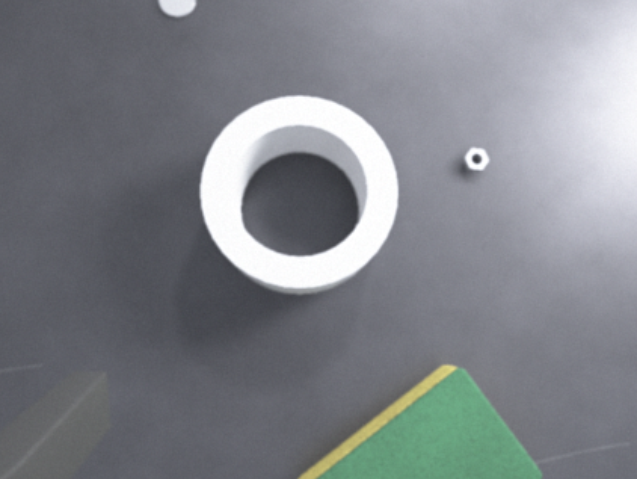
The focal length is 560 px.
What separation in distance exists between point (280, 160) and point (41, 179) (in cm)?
15.0

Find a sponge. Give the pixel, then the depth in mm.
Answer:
(421,469), 297 mm

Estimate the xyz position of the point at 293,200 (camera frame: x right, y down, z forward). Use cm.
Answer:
(-1.6, -2.5, 35.6)

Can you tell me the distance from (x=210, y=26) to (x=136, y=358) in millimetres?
220

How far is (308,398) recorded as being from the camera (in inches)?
13.21

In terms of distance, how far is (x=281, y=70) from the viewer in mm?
371

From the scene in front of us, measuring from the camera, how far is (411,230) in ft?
1.166

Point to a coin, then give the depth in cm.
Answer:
(177,0), 37.4 cm

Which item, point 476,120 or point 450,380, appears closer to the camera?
point 450,380

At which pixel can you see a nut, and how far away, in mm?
(480, 157), 362 mm

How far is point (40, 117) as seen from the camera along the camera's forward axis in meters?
0.360

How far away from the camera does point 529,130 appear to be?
0.370 m

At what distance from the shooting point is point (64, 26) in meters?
0.371

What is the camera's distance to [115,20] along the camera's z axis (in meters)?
0.373

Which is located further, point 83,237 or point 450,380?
point 83,237

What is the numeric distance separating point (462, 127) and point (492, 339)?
0.139 m

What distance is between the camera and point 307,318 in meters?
0.344

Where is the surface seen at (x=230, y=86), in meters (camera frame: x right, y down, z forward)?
(-0.058, -0.100, 0.368)

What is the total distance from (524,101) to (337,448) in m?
0.255
